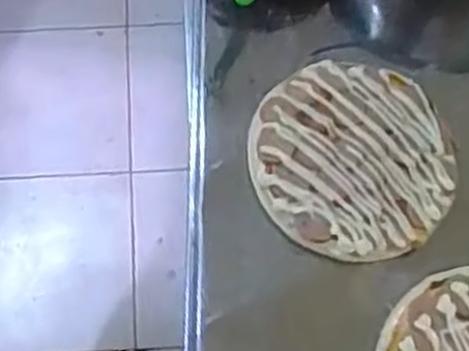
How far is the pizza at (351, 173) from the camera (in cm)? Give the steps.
Endpoints: (247, 163), (457, 163)
Actual size ≈ 15.1 cm
Size in pixels = 457 - 247 = 210 px
Focal length ≈ 800 px
Distance from the camera = focal length · actual size / size in pixels = 800 · 15.1 / 210 = 57.5 cm
